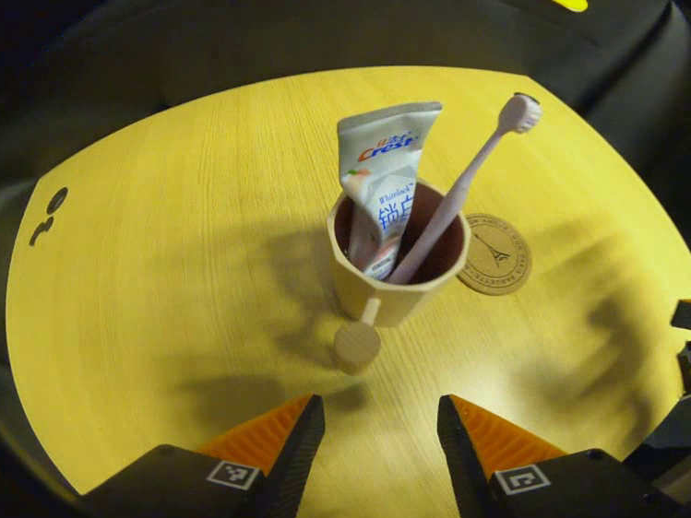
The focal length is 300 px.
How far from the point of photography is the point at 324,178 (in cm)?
29.8

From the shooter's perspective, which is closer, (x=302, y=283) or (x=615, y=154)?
(x=302, y=283)

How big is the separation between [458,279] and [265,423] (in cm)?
20.7

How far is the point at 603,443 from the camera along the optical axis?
157mm

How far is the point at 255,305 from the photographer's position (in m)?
0.236

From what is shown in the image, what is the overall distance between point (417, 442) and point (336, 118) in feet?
1.348

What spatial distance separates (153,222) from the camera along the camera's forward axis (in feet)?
0.894

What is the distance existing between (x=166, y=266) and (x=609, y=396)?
0.480m

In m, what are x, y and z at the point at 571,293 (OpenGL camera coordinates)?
(0.233, -0.039, -0.240)

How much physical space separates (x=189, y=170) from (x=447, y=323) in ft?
1.102

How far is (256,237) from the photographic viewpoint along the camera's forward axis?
265mm

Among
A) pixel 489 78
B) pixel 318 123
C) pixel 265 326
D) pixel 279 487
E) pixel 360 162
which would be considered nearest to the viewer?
pixel 279 487

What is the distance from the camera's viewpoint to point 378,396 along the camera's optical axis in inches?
8.01

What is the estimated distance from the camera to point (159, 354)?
0.212m

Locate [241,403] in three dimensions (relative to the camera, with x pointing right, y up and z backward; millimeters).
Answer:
(-87, -127, -198)

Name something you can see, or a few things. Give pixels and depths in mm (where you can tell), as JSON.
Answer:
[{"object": "beige cup", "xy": [393, 298], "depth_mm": 150}, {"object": "round brown coaster", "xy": [498, 253], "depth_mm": 261}, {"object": "white toothpaste tube", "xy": [381, 178], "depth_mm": 136}, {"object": "yellow wooden table", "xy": [166, 285], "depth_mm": 242}, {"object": "pale pink toothbrush", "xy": [464, 188]}]

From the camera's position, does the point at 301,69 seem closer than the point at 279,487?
No

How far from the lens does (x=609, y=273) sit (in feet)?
0.817
